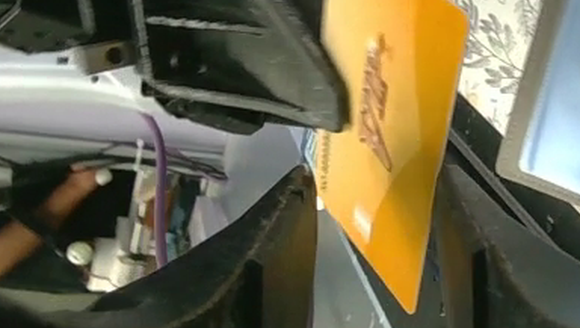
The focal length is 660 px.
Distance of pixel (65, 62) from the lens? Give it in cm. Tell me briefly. Looking through the camera, pixel (65, 62) is about 48.1 centimeters away.
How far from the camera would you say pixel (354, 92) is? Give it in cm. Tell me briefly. Pixel (354, 92) has a depth from the camera of 16.3 centimeters.
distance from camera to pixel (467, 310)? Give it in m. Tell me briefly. The distance from the camera to pixel (467, 310) is 0.112 meters.
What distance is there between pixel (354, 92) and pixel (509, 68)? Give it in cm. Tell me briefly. Pixel (509, 68) lies at a distance from pixel (354, 92) of about 20.7 centimeters.
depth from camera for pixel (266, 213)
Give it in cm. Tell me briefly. Measured from the camera, pixel (266, 213) is 11.2 centimeters away.
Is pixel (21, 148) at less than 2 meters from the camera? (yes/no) Yes
